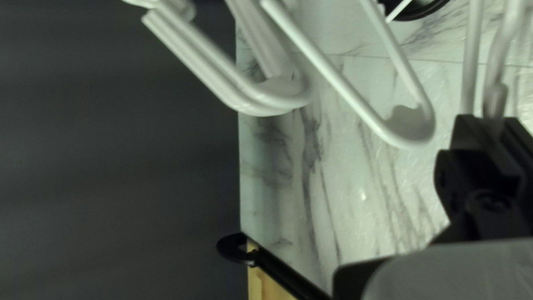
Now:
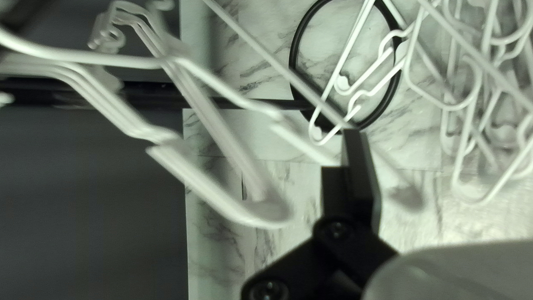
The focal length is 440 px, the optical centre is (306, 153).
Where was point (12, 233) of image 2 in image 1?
[68, 122]
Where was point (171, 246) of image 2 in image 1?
[224, 145]
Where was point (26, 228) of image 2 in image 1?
[81, 119]
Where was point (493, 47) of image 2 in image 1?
out of view
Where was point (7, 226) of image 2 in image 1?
[63, 115]
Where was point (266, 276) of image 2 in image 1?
on the gripper
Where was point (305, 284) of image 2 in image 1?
on the gripper
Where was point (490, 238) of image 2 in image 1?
out of view
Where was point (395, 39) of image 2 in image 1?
out of view
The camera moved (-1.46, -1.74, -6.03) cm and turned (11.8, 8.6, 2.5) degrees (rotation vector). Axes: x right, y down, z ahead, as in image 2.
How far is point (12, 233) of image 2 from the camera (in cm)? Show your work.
In image 1: (68, 122)
Lens distortion: small
Without the rotation = (68, 122) rotated by (-11.8, -8.6, -2.5) degrees = (-28, 228)
Disparity in x = -28 − 12 = -40 px
Pixels from centre = -28 − 306 = -334 px
Depth = (focal length × move right − pixels from centre × move ahead) / disparity = (440 × (-1.46) − (-334) × (-6.03)) / (-40) = (-642.4 − 2014.02) / (-40) = -2656.42 / (-40) = 66.4 cm
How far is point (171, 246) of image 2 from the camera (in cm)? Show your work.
In image 1: (224, 145)
Lens distortion: small
Without the rotation = (224, 145) rotated by (-11.8, -8.6, -2.5) degrees = (152, 244)
Disparity in x = 152 − 171 = -19 px
Pixels from centre = 152 − 306 = -154 px
Depth = (focal length × move right − pixels from centre × move ahead) / disparity = (440 × (-1.46) − (-154) × (-6.03)) / (-19) = (-642.4 − 928.62) / (-19) = -1571.02 / (-19) = 82.7 cm
